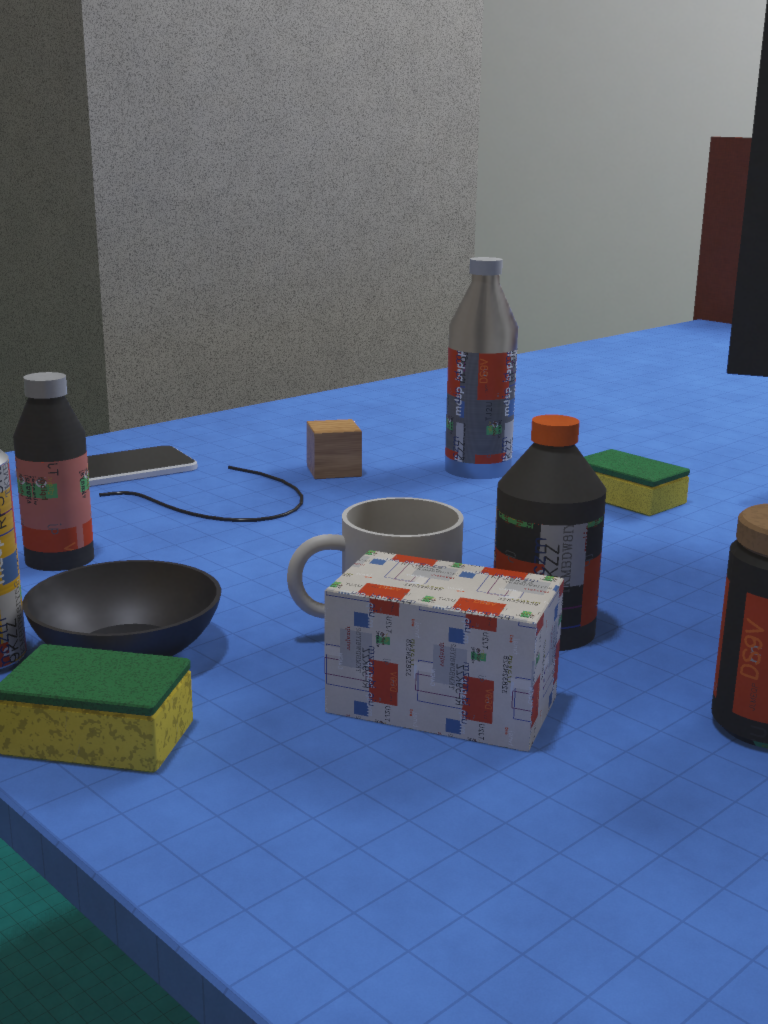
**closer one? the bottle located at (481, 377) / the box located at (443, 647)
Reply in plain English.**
Between the bottle located at (481, 377) and the box located at (443, 647), the one closer to the camera is the box.

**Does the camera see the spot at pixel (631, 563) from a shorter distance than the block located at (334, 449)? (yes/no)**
yes

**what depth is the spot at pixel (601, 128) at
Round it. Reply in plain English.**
From where the picture was taken, the spot at pixel (601, 128) is about 120 inches away.

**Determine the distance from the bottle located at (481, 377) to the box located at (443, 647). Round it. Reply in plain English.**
Measured in 3D, the distance from the bottle located at (481, 377) to the box located at (443, 647) is 19 inches.

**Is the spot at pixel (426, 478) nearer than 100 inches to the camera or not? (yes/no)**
yes

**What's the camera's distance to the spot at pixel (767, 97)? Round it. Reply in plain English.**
Seen from the camera, the spot at pixel (767, 97) lies at a depth of 36 inches.

